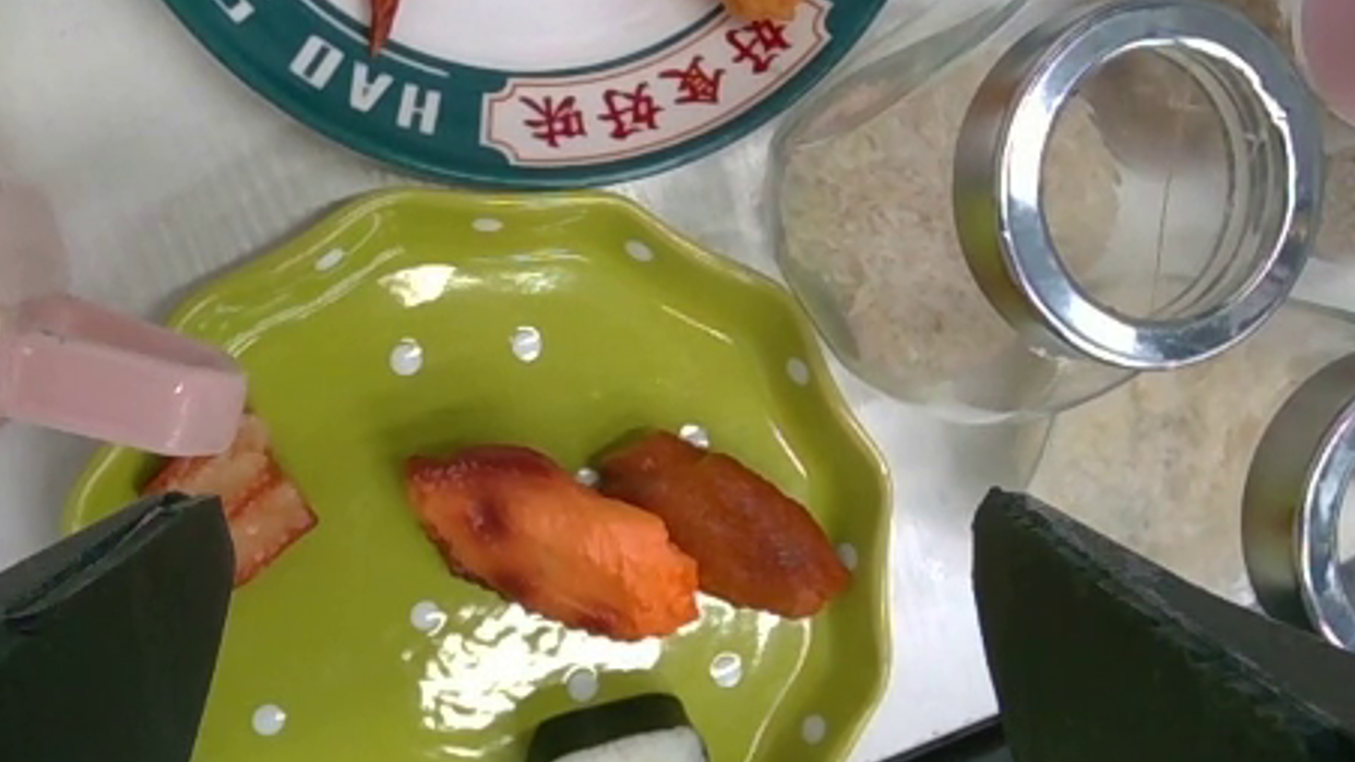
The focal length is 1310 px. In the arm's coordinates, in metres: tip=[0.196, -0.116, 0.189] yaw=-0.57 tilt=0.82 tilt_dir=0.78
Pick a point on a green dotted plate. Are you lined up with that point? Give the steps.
Green dotted plate: at (463, 319)
Spot straight below the gripper: (450, 386)
Offset right in the image ≈ 0.003 m
Offset up in the image ≈ 0.015 m
Image right, in the arm's axes = (cos(yaw), sin(yaw)) = (cos(-0.57), sin(-0.57)) = (0.842, -0.540)
Image up, in the arm's axes = (-sin(yaw), cos(yaw)) = (0.540, 0.842)
Move = offset right · image right + offset up · image up = 0.003 · (0.842, -0.540) + 0.015 · (0.540, 0.842) = (0.011, 0.011) m
New position = tip + move = (0.196, -0.116) + (0.011, 0.011) = (0.207, -0.105) m
Length of the move = √(0.011² + 0.011²) = 0.016 m
Lined up (within 0.02 m)? 0.016 < 0.02, so yes
